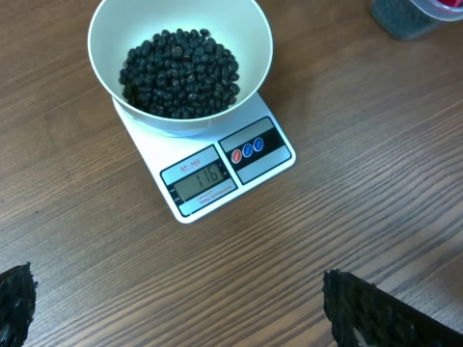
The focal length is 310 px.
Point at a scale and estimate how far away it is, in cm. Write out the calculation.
Position in the image: (208, 167)
Endpoints: (148, 164), (264, 101)
Apparent span = sqrt((264 - 148)^2 + (164 - 101)^2) = 132 px
True span: about 15.0 cm
Depth = focal length * true span / apparent span = 310 * 15.0 / 132 = 35.2 cm
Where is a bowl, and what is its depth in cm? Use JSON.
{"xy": [126, 19], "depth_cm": 31.8}
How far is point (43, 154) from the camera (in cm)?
35.0
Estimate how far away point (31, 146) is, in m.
0.352
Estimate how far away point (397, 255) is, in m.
0.340
